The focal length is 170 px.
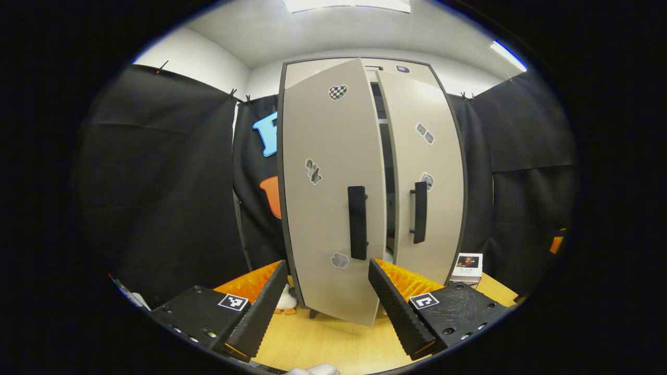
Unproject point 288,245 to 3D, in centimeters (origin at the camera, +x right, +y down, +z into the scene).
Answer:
(-12.0, 17.2, 42.3)

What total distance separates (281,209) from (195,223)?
0.643m

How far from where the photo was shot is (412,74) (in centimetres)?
34.6

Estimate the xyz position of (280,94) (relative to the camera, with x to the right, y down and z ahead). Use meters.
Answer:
(-0.156, -0.323, 0.399)

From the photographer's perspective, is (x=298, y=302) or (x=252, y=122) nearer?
(x=298, y=302)

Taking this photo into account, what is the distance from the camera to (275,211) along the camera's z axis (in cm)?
99.8

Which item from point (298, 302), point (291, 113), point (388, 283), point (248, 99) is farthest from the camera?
point (248, 99)

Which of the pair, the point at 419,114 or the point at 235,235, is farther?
the point at 235,235

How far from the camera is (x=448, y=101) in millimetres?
345

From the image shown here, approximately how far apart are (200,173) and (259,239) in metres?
0.636

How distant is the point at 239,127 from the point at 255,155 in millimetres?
274

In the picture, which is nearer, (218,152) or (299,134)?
(299,134)

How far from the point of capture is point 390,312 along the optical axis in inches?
3.24

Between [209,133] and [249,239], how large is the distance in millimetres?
846

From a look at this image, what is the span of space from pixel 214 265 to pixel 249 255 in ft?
1.130

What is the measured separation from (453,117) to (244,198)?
1167 millimetres

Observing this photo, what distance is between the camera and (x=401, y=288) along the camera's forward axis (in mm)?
92

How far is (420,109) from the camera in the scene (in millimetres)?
311

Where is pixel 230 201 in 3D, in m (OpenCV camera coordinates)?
(-0.647, 0.078, 0.915)

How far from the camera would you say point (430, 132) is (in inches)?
12.48

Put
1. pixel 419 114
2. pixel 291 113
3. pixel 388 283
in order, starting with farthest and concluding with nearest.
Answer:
pixel 291 113, pixel 419 114, pixel 388 283

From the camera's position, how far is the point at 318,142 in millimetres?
346

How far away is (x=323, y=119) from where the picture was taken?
0.332 metres
